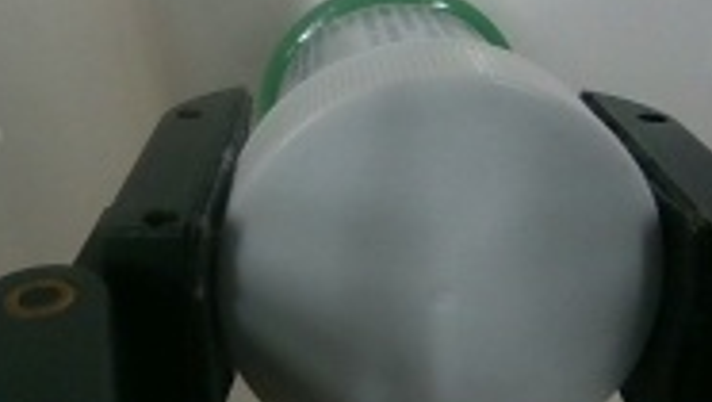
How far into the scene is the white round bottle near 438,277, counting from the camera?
Looks like 3.1 inches.
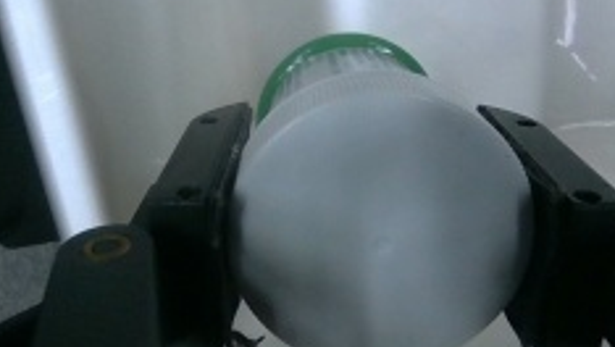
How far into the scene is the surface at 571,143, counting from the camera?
Looks like 8.6 inches.
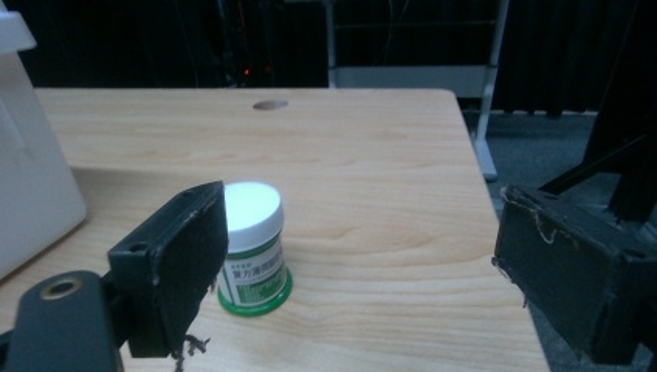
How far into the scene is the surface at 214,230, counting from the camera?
Looks like 3.5 inches.
